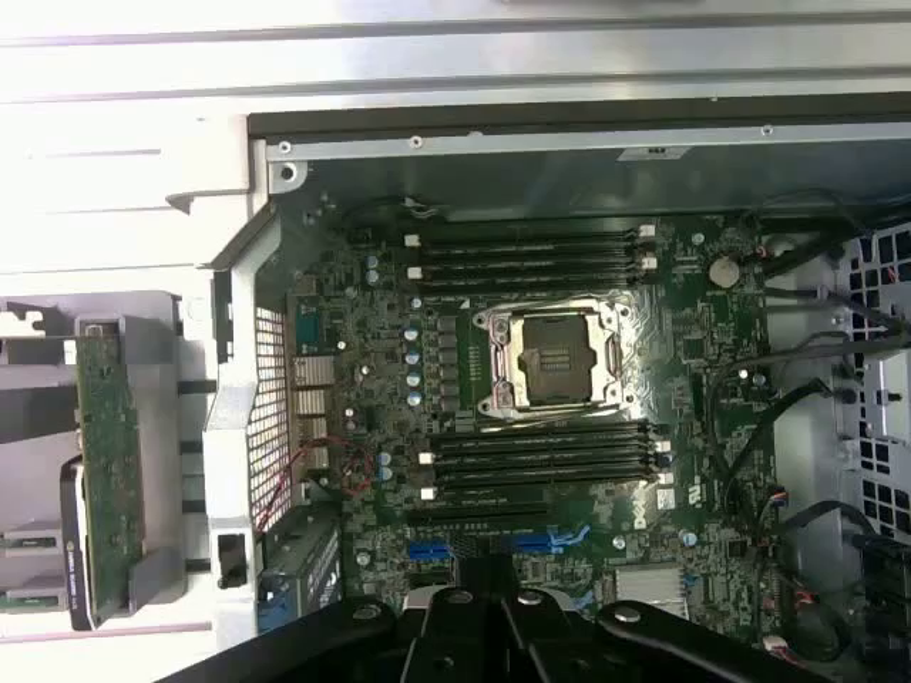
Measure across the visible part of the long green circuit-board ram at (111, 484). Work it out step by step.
Physical span ≈ 16.7 cm
Endpoints: (105, 322), (116, 614)
Span in the image = √((116 - 105)² + (614 - 322)²) = 292 px
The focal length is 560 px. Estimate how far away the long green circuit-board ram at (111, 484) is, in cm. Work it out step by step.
Depth = focal length × physical span / span in the image = 560 × 16.7 / 292 = 32.0 cm
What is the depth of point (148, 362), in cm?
35.5
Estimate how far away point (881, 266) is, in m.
0.350
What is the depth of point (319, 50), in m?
0.383
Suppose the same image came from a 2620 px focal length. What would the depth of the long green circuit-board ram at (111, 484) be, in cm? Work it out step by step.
Depth = focal length × physical span / span in the image = 2620 × 16.7 / 292 = 149.8 cm
